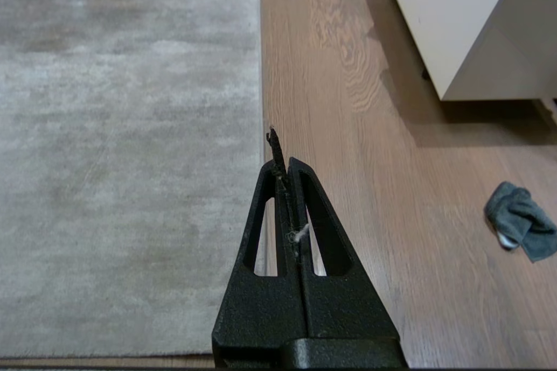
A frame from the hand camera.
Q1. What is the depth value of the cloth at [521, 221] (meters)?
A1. Close to 0.799 m.

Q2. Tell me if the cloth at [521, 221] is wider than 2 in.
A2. yes

